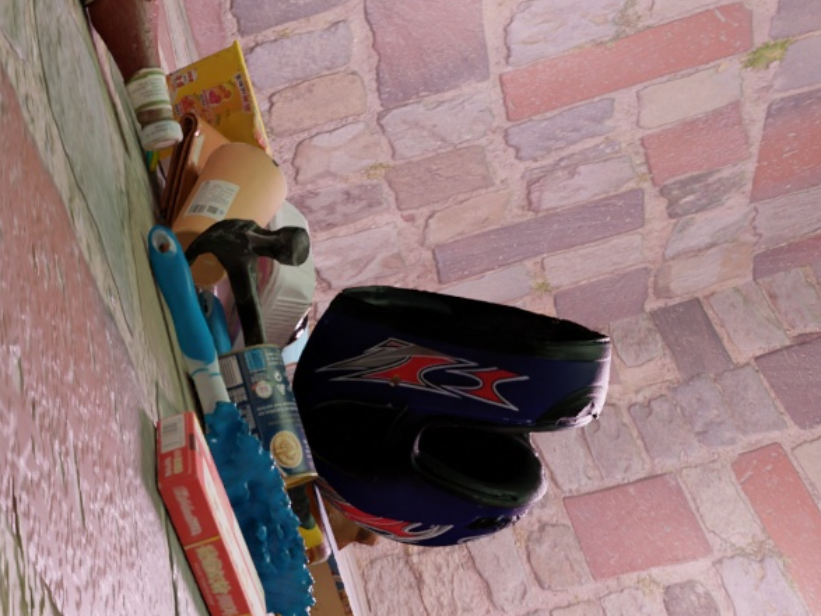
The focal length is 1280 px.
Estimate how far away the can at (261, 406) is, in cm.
101.6
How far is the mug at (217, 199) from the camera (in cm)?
110.7
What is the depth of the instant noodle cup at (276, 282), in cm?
126.3
